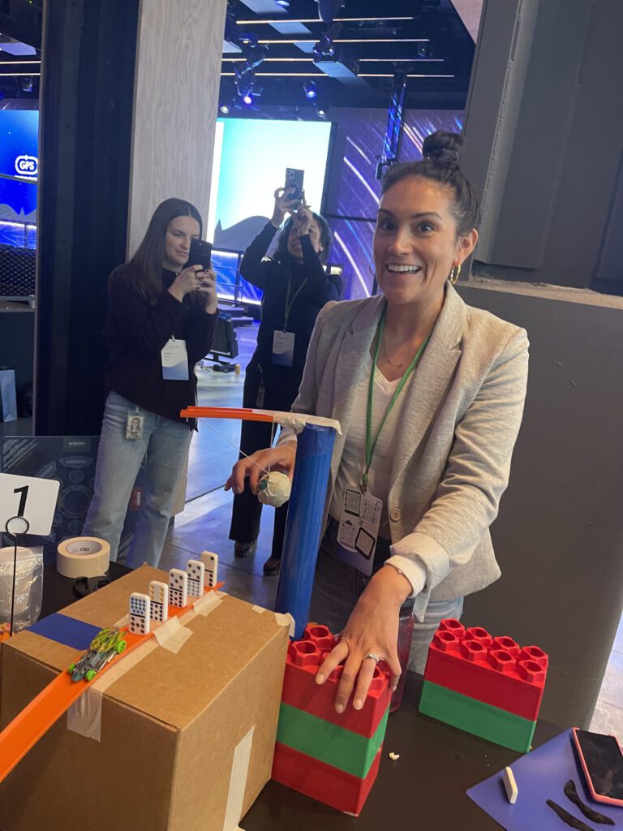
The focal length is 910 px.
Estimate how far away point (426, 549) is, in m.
1.135
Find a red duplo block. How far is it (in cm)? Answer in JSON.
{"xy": [487, 668], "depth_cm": 110.9}
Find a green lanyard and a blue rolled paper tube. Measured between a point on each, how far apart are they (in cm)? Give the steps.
Green lanyard: pixel (393, 401), depth: about 138.0 cm
Blue rolled paper tube: pixel (305, 523), depth: about 112.5 cm
Difference in the image plane: about 20.5 cm
Depth difference = 138.0 - 112.5 = 25.5 cm
Total distance = sqrt(difference in the image plane^2 + depth difference^2) = sqrt(20.5^2 + 25.5^2) = 32.7 cm
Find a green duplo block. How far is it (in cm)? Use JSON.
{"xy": [477, 717], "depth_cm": 114.3}
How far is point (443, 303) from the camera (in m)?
1.396
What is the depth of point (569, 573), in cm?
182.5
